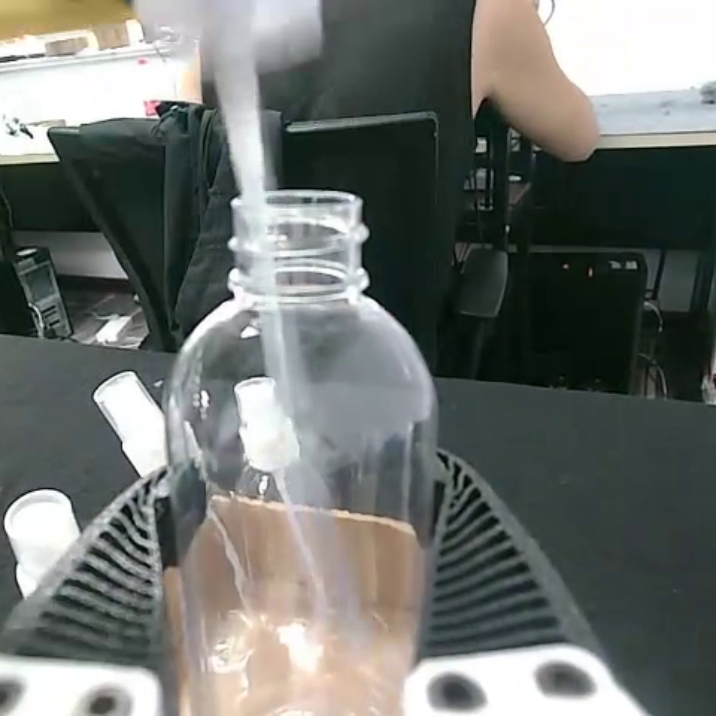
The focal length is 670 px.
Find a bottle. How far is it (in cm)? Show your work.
Position in the image: (302, 399)
Endpoints: (169, 460), (434, 448)
Apparent span = sqrt((434 - 169)^2 + (460 - 448)^2) = 265 px
Actual span: about 4.5 cm
Depth = focal length * actual span / apparent span = 670 * 4.5 / 265 = 11.4 cm
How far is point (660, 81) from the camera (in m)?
1.490
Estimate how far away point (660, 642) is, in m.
0.294
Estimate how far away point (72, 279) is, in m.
2.112
